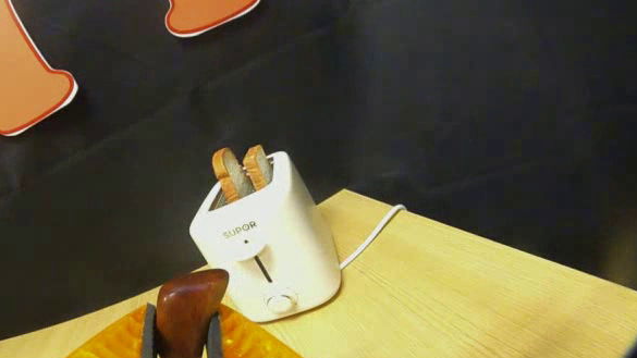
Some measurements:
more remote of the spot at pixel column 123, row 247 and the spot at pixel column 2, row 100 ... The spot at pixel column 123, row 247.
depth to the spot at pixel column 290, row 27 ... 0.534 m.
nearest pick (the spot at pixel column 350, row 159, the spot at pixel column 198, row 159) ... The spot at pixel column 198, row 159.
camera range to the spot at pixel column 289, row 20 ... 0.529 m.
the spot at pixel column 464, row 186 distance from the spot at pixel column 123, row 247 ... 0.629 m.
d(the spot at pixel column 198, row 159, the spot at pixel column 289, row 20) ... 0.305 m.
